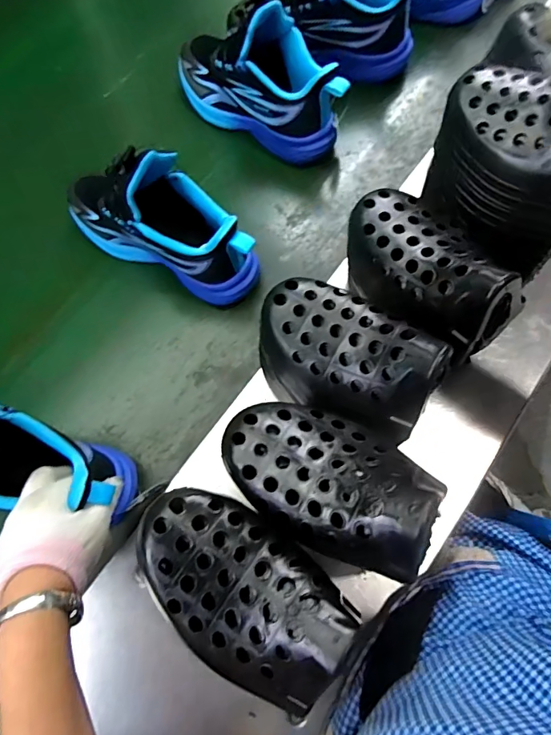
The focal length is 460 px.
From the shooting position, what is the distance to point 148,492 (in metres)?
0.433

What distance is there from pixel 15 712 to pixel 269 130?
58.5cm

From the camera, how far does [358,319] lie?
0.355 m

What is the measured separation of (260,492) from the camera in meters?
0.286

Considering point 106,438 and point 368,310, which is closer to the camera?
point 368,310

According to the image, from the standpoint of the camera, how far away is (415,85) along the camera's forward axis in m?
0.636

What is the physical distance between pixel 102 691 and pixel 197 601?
0.208m

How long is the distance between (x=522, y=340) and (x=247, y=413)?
0.324 m

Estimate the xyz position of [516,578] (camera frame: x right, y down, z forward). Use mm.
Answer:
(192, 168, 362)

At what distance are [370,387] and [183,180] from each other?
0.281 meters

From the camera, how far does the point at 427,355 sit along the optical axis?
31.3 centimetres

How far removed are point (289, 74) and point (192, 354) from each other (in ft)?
1.207

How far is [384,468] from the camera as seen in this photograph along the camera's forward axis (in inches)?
10.94

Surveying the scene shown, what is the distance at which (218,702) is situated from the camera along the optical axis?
0.426m

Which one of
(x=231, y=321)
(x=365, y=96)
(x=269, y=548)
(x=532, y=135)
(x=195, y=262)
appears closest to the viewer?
(x=269, y=548)

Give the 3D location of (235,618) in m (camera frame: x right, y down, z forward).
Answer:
(-0.023, 0.146, 0.265)

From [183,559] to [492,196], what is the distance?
0.376 metres

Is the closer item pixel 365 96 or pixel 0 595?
pixel 0 595

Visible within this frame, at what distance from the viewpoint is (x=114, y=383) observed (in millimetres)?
513

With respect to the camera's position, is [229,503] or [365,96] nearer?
[229,503]

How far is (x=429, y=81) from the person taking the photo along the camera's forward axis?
2.095 feet

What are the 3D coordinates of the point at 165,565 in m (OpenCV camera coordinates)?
(-0.067, 0.120, 0.277)

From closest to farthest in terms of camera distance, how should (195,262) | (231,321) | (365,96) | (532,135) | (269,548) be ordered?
(269,548), (532,135), (195,262), (231,321), (365,96)
